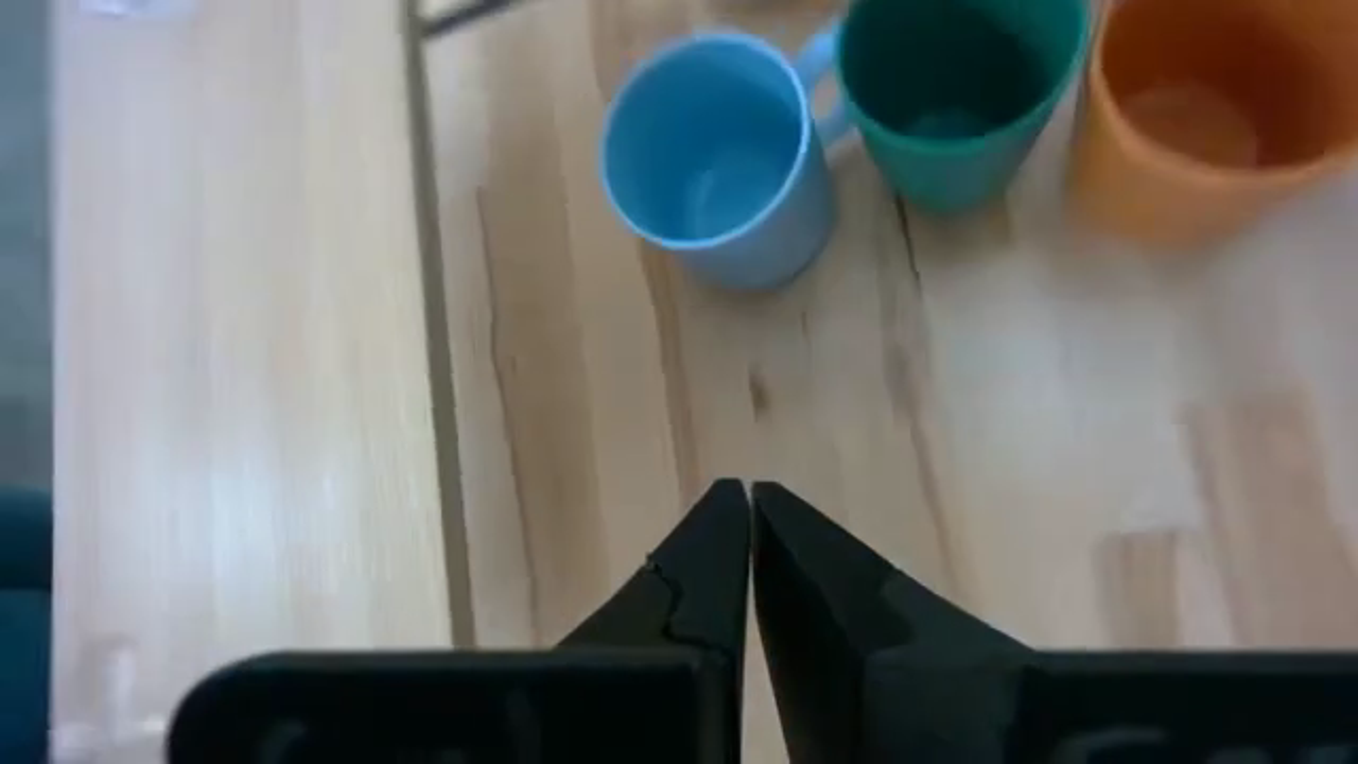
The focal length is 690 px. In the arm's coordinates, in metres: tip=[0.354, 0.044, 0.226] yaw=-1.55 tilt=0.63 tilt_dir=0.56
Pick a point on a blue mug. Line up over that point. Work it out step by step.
Blue mug: pixel (711, 179)
Where the gripper would land: (884, 513)
Error right in the image ~ -0.069 m
Error up in the image ~ 0.161 m
Image right, in the arm's axes = (cos(yaw), sin(yaw)) = (cos(-1.55), sin(-1.55)) = (0.021, -1.000)
Image up, in the arm's axes = (-sin(yaw), cos(yaw)) = (1.000, 0.021)
Move = error right * image right + error up * image up = -0.069 * (0.021, -1.000) + 0.161 * (1.000, 0.021) = (0.160, 0.072) m
Target = tip + move = (0.354, 0.044) + (0.160, 0.072) = (0.514, 0.116) m
Distance to move = sqrt(0.160**2 + 0.072**2) = 0.175 m
Lined up before the move (within 0.02 m)? 0.175 >= 0.02, so no
